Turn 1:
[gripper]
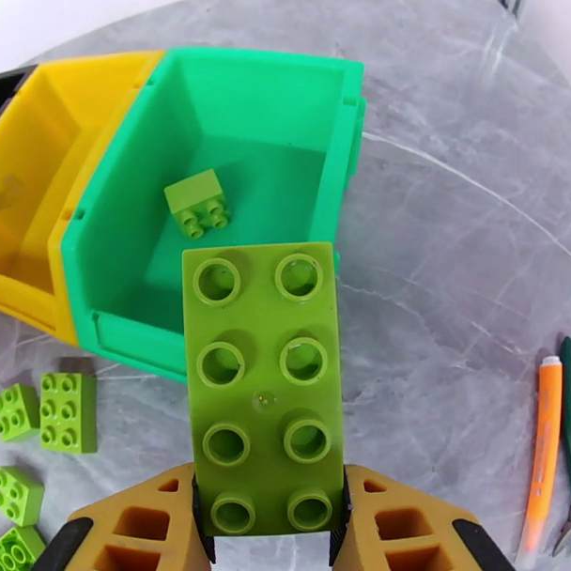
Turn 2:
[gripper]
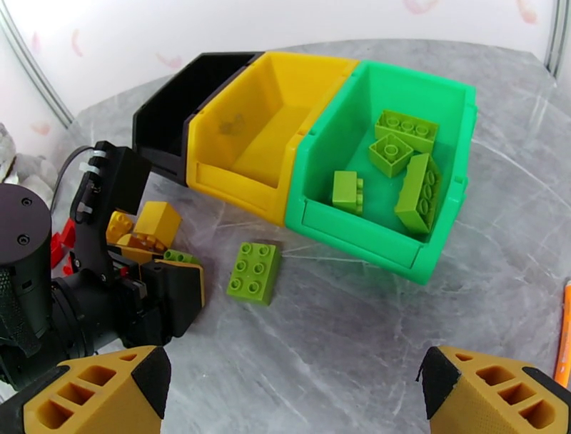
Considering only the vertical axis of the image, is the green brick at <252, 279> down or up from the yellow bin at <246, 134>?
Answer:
Down.
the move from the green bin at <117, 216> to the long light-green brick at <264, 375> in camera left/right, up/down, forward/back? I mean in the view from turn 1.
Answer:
Right 7.7 cm, down 5.4 cm, back 11.7 cm.
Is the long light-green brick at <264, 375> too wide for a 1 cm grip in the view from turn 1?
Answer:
Yes.
